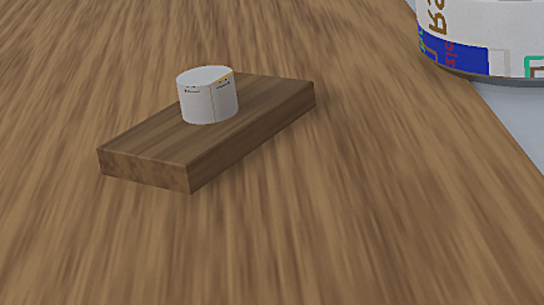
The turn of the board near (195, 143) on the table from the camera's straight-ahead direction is 38 deg.
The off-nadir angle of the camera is 65 deg.
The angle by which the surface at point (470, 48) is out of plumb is 0 deg.
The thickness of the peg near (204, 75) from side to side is 2 cm.
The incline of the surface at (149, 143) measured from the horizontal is 0 deg.
